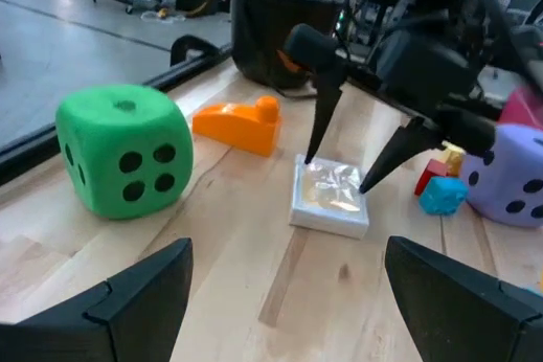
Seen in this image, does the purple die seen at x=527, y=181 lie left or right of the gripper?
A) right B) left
A)
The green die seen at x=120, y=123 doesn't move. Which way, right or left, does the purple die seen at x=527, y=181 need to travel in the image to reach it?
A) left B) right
A)
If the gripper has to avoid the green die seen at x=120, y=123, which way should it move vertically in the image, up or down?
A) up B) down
B)
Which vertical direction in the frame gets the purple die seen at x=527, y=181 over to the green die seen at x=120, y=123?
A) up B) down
A)
